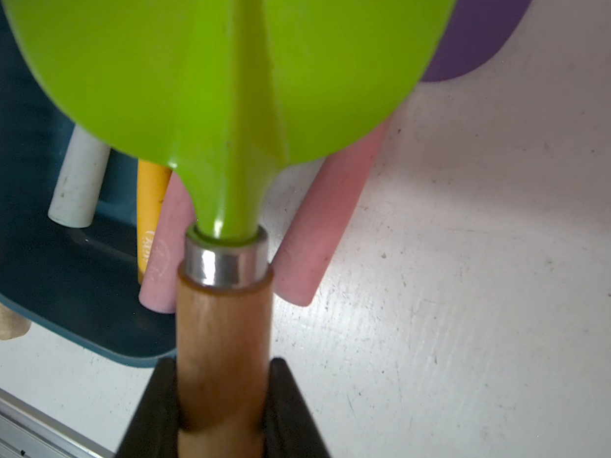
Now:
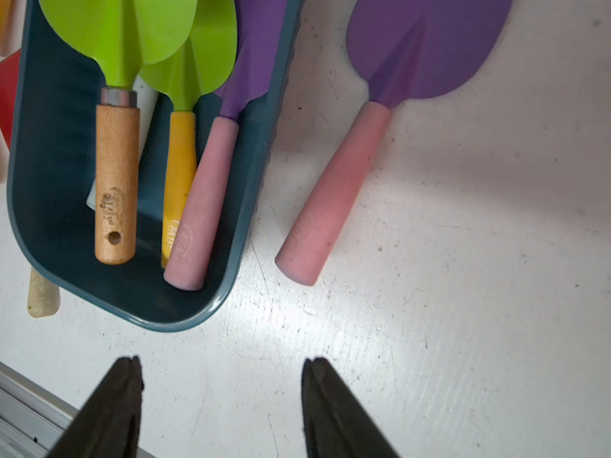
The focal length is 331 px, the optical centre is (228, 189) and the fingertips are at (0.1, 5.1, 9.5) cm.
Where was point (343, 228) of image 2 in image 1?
[342, 237]
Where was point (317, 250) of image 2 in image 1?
[312, 267]
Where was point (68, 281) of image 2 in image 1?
[28, 307]
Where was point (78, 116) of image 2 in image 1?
[35, 114]
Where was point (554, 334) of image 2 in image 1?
[581, 348]
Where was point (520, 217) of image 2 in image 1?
[547, 219]
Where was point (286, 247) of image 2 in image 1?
[277, 262]
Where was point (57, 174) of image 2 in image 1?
[11, 183]
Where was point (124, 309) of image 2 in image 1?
[92, 342]
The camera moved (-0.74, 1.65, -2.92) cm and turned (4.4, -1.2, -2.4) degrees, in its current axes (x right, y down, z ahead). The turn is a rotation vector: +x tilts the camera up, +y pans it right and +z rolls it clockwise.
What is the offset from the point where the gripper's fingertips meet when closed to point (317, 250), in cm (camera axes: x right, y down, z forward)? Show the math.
In image 1: (312, 267)
Lens distortion: small
With the camera's turn undone = (312, 267) rotated by (-4.4, 1.2, 2.4) degrees = (317, 299)
Parallax in y = 299 − 250 = 49 px
Pixels from centre = 299 − 189 = 110 px
Depth = (focal length × move down − pixels from centre × move ahead) / parallax = (331 × 1.65 − 110 × (-2.92)) / 49 = (546.15 − (-321.2)) / 49 = 867.35 / 49 = 17.7 cm
Right of the camera ≈ 4.8 cm
Down from the camera ≈ 3.0 cm
Offset = (right, down, depth) − fingertips = (4.8, 3.0, 17.7) − (0.1, 5.1, 9.5) = (4.7, -2.1, 8.2) cm
Between the fingers? no
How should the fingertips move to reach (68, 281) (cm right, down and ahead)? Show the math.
In image 1: (28, 307)
Lens distortion: small
With the camera's turn undone = (28, 307) rotated by (-4.4, 1.2, 2.4) degrees = (26, 326)
Parallax in y = 326 − 281 = 45 px
Pixels from centre = 326 − 189 = 137 px
Depth = (focal length × move down − pixels from centre × move ahead) / parallax = (331 × 1.65 − 137 × (-2.92)) / 45 = (546.15 − (-400.04)) / 45 = 946.19 / 45 = 21.0 cm
Right of the camera ≈ -10.1 cm
Down from the camera ≈ 5.4 cm
Offset = (right, down, depth) − fingertips = (-10.1, 5.4, 21.0) − (0.1, 5.1, 9.5) = (-10.2, 0.3, 11.5) cm
Between the fingers? no
